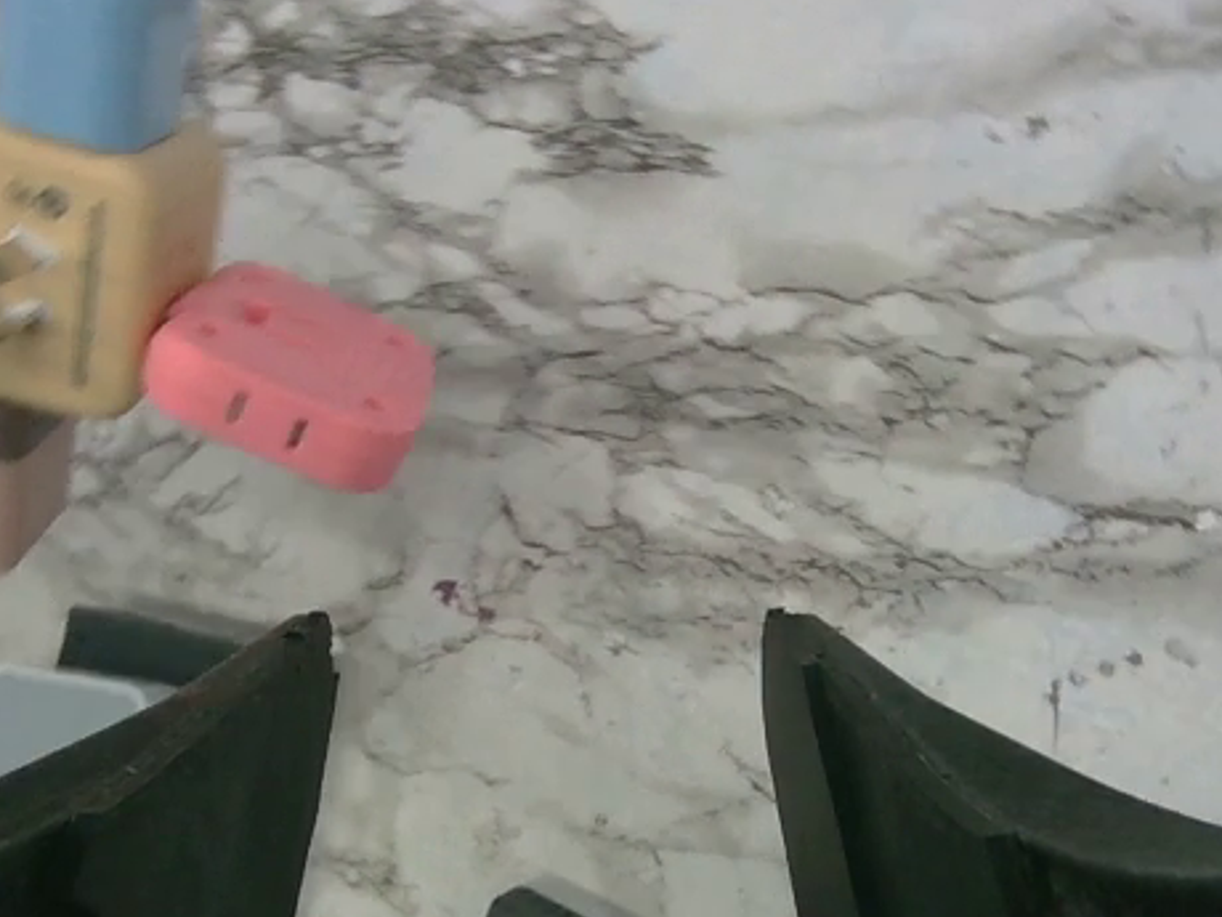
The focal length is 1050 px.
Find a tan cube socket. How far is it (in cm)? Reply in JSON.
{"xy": [110, 235], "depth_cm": 20.0}
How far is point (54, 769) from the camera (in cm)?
9.2
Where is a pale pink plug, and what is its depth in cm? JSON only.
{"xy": [269, 362], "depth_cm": 21.1}
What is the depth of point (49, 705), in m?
0.341
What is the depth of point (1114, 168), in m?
0.321
